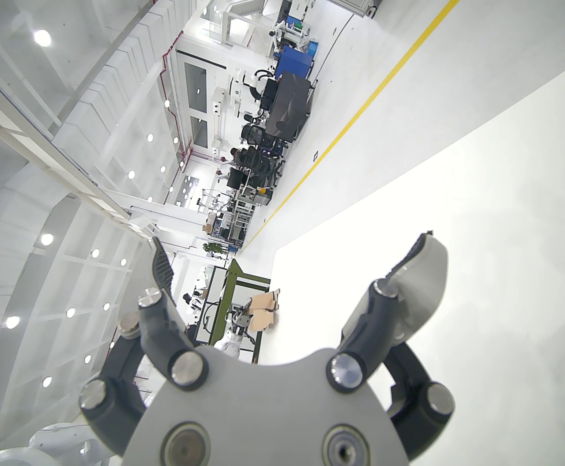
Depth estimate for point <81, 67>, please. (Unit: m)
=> 3.715 meters
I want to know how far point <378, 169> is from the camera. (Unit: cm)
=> 146.0 centimeters
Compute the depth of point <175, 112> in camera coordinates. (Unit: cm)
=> 631.0 centimeters
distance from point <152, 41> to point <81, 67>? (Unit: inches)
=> 65.5 inches
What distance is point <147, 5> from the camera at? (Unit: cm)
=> 437.1 centimeters
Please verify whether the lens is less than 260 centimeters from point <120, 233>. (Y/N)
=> N
